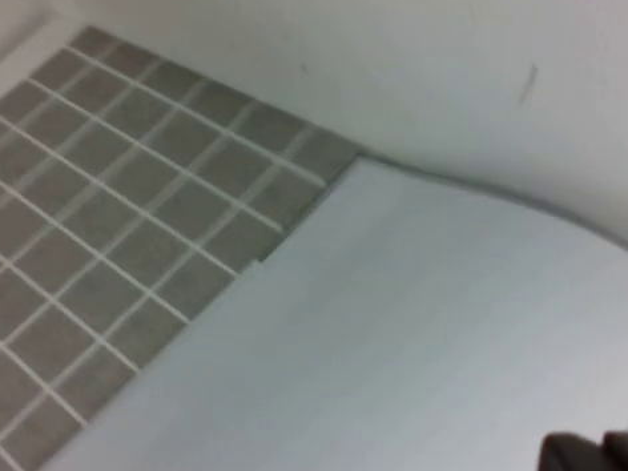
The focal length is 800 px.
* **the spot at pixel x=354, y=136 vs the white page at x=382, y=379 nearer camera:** The white page at x=382, y=379.
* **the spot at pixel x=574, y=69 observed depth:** 331 millimetres.
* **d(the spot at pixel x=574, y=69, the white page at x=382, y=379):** 154 millimetres.
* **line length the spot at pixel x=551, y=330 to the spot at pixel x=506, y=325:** 20 millimetres.
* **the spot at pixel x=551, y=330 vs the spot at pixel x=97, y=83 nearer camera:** The spot at pixel x=551, y=330.
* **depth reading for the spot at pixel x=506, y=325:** 374 millimetres.
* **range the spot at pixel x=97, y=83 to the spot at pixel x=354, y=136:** 204 millimetres.
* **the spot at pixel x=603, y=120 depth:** 343 millimetres.
